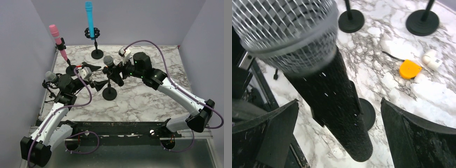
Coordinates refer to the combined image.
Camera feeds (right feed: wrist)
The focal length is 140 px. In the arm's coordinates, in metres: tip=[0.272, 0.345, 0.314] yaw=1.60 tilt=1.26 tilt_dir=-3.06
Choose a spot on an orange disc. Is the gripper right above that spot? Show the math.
Orange disc: pixel (409, 68)
Spot straight below the gripper: (339, 102)
Error right in the picture ≈ 0.167 m
Error up in the picture ≈ 0.168 m
Picture right, in the arm's axes = (cos(yaw), sin(yaw)) = (cos(1.60), sin(1.60)) = (-0.029, 1.000)
Picture up, in the arm's axes = (-sin(yaw), cos(yaw)) = (-1.000, -0.029)
Move = error right × picture right + error up × picture up = 0.167 × (-0.029, 1.000) + 0.168 × (-1.000, -0.029) = (-0.173, 0.162) m
Target = tip + move = (0.272, 0.345) + (-0.173, 0.162) = (0.099, 0.507) m
Distance to move = √((-0.173)² + 0.162²) = 0.237 m
Lined up (within 0.02 m)? 0.237 ≥ 0.02, so no
